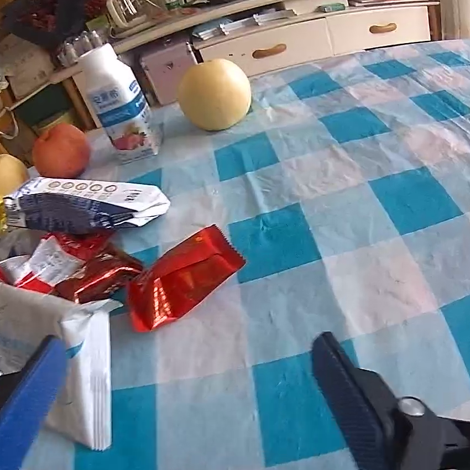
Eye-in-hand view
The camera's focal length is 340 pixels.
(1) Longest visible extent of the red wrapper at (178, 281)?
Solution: About 3.0 inches.
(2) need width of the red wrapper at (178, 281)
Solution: About 1.5 inches.
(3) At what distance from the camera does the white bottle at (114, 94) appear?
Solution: About 12.6 inches.
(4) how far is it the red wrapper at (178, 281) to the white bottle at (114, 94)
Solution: About 8.8 inches.
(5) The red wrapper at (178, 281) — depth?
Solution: About 8.2 inches.
